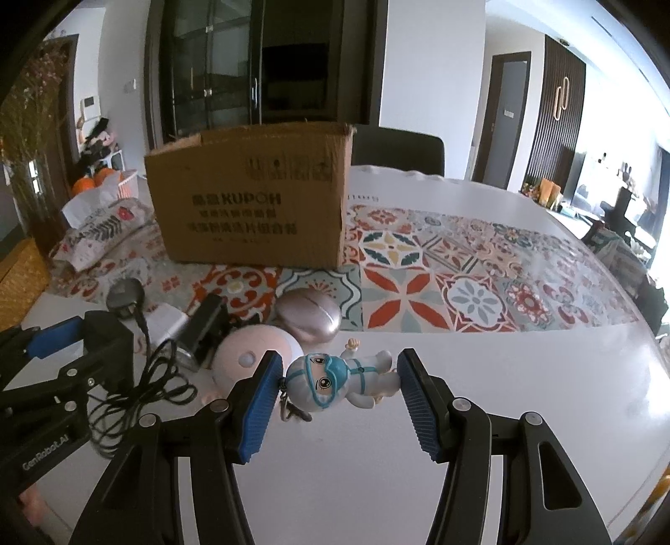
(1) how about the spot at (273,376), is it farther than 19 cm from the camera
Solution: no
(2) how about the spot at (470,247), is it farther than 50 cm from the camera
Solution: no
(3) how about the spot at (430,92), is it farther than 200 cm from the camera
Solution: no
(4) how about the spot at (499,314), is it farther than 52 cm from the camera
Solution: no
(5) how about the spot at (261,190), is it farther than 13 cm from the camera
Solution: yes
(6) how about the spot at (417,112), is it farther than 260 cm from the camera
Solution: no
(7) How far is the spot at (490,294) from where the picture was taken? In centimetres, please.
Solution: about 28.0 cm
